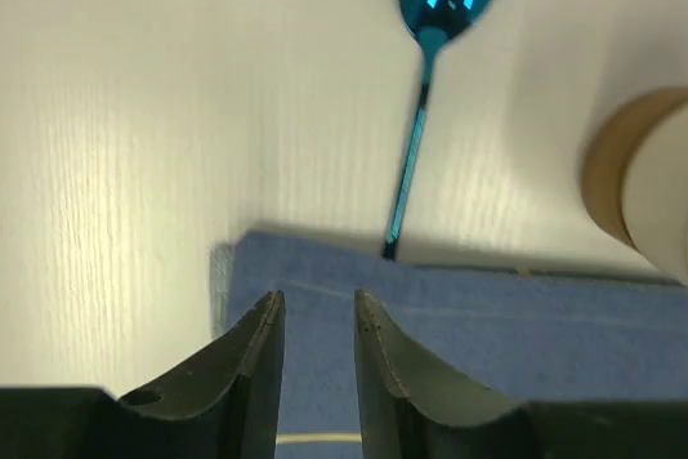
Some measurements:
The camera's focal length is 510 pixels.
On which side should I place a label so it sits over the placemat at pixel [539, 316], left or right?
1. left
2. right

2. right

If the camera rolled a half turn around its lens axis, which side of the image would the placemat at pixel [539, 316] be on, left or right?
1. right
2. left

2. left

